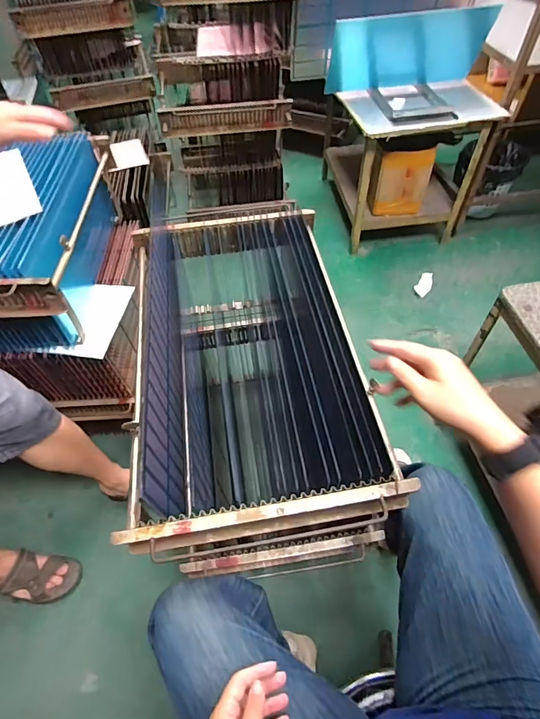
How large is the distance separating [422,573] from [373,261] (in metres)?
1.326

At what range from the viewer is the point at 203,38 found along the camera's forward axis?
1.320 m

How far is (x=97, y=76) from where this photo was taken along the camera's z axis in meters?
1.692

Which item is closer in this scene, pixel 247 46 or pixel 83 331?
pixel 83 331

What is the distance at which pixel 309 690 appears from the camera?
1.714ft

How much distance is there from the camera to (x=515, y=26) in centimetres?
118.2

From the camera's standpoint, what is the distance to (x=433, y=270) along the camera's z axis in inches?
63.80

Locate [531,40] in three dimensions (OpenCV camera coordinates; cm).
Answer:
(73.8, -90.2, 116.1)

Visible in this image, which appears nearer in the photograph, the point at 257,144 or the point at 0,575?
the point at 0,575

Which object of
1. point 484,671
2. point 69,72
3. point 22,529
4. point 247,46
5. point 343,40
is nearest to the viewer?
point 484,671

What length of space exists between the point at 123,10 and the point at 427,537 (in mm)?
1955

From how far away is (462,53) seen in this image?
4.281 feet

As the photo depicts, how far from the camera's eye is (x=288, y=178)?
7.579ft

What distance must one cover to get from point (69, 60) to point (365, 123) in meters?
1.226

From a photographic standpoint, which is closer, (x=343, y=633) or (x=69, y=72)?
(x=343, y=633)

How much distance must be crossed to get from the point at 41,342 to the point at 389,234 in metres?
1.377

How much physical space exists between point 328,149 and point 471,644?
1935 mm

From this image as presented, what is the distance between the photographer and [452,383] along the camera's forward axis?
398mm

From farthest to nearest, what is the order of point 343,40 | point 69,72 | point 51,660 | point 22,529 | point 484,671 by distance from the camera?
point 69,72
point 343,40
point 22,529
point 51,660
point 484,671

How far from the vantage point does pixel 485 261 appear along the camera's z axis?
1730mm

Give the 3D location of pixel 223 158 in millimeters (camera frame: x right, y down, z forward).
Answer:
(-172, -742, 1519)

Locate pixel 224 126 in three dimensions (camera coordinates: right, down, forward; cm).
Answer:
(-14.5, -75.1, 132.3)

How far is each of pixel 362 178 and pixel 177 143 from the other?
2.924ft
